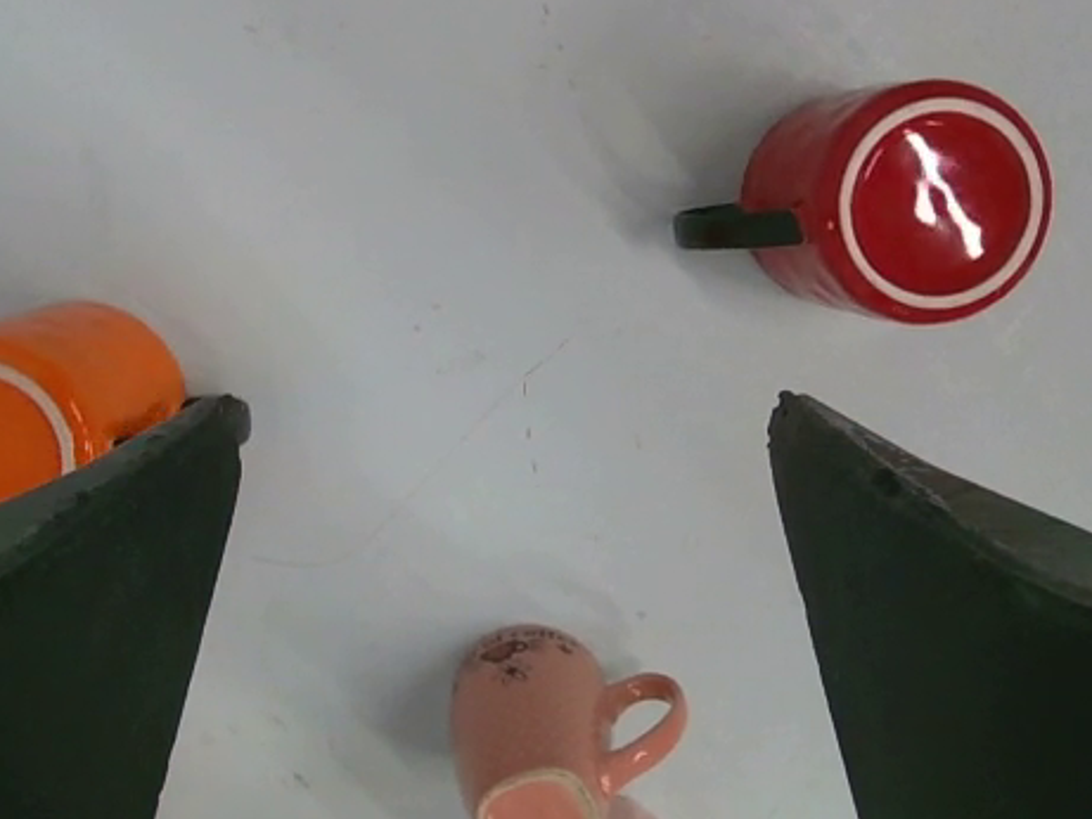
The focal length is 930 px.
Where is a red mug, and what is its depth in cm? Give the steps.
Position in the image: (894, 202)
Opposite edges: (843, 305), (893, 86)
Size in pixels = √((893 - 843)² + (305 - 86)²) = 225 px
True size ≈ 7.5 cm
Distance = focal length · true size / size in pixels = 930 · 7.5 / 225 = 31.0 cm
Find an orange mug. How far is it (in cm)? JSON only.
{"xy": [15, 403], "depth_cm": 30.5}
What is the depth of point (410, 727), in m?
0.412
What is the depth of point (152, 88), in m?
0.375
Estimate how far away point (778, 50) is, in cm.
38.0
